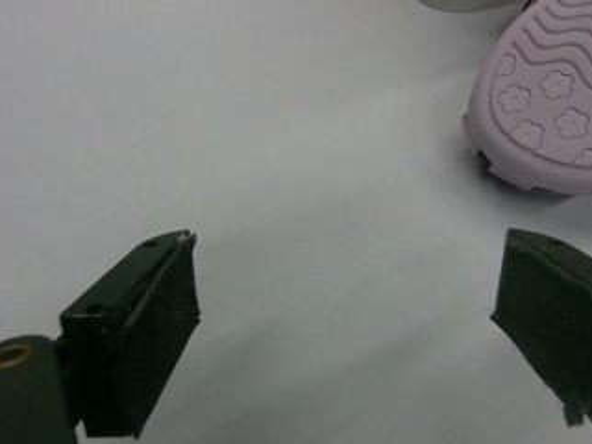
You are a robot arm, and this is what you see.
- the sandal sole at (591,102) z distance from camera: 0.132 m
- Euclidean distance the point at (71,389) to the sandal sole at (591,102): 0.166 m
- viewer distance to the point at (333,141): 0.175 m
